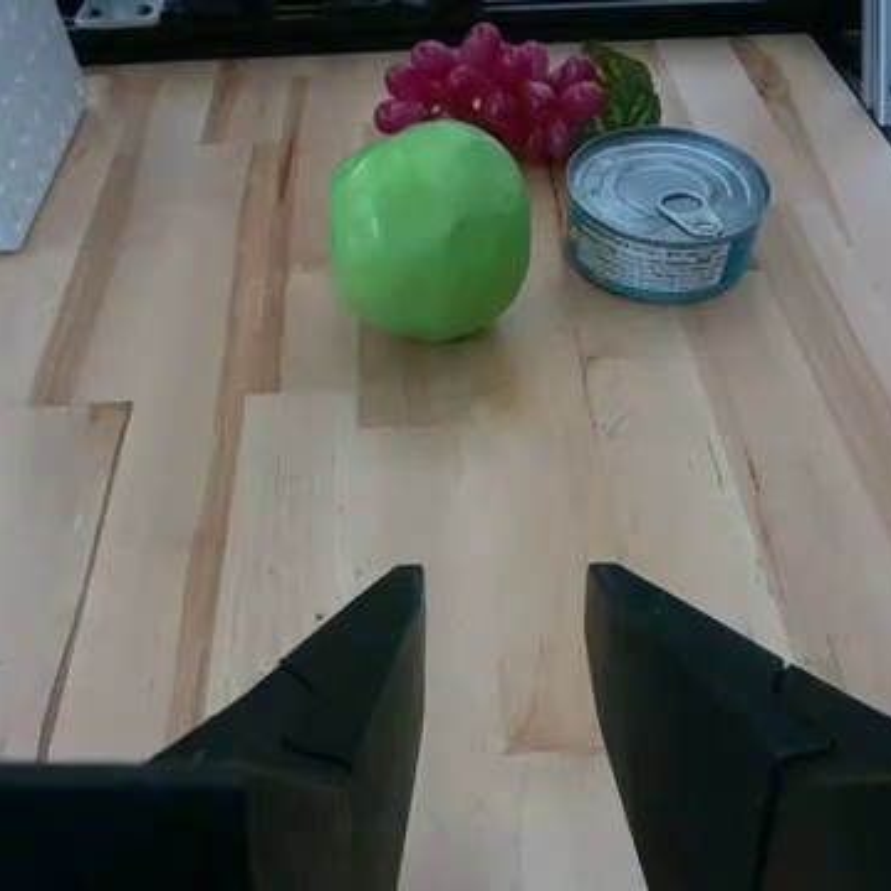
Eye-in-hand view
Operator: Please say distance from gripper finger tip until the can. In cm, please. Use a full sentence.
Robot: The distance from the fingertips to the can is 28.1 centimeters.
Operator: Right or left: which way to slide the gripper toward the green apple? Use a full sentence.
Robot: Relative to the gripper, the green apple is on the left.
Operator: How much farther forward along the gripper's axis is the green apple than the fingertips, in cm? Use a full sentence.
Robot: For the fingertips to be even with the green apple, the arm must advance 19.4 centimeters.
